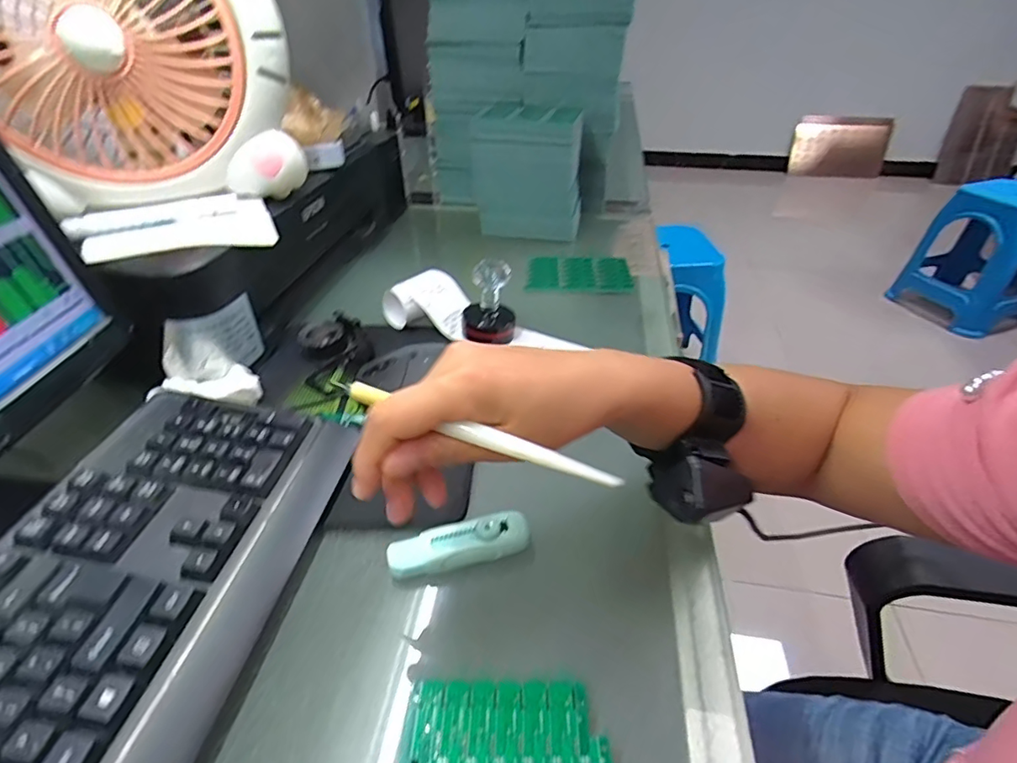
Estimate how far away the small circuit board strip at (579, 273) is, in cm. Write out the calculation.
Edges: (526, 275), (632, 277)
Real size across the line of sight ≈ 13.0 cm
Size in the image = sqrt((632 - 526)^2 + (277 - 275)^2) = 106 px
Focal length ≈ 530 px
Depth = focal length * real size / size in the image = 530 * 13.0 / 106 = 65.0 cm
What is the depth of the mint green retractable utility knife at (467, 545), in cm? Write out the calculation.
Edges: (386, 563), (528, 528)
Real size across the line of sight ≈ 9.1 cm
Size in the image = sqrt((528 - 386)^2 + (563 - 528)^2) = 146 px
Depth = focal length * real size / size in the image = 530 * 9.1 / 146 = 33.0 cm
